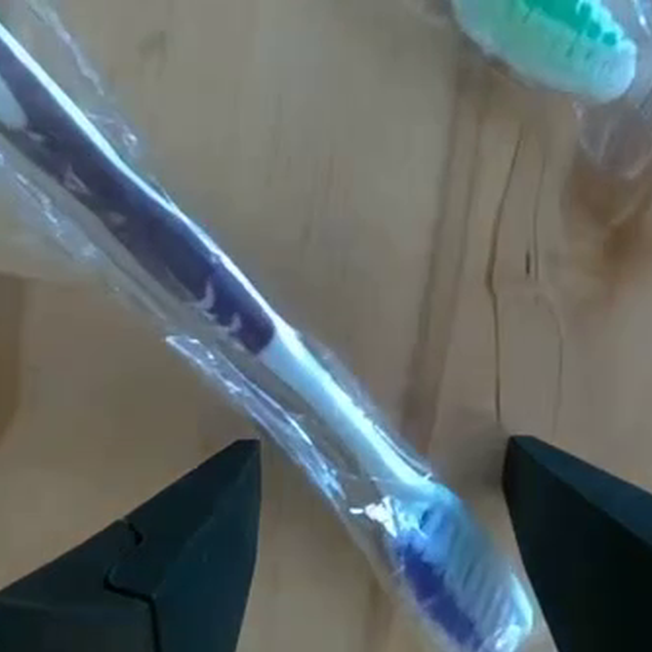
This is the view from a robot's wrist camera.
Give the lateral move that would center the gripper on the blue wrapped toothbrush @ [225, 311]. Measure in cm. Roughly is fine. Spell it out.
left three centimetres
